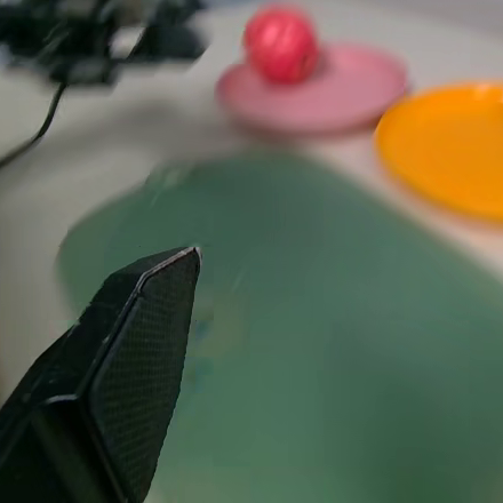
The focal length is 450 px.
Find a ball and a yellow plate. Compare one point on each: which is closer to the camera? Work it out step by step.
Ball: pixel (281, 45), depth ≈ 45.3 cm
Yellow plate: pixel (454, 142), depth ≈ 38.9 cm
Comparison: 38.9 < 45.3
Closer to the camera: yellow plate
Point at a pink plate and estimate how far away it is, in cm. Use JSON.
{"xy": [358, 80], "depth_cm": 49.2}
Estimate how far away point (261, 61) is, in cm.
45.4
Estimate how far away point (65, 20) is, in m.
0.26
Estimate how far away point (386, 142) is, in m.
0.39
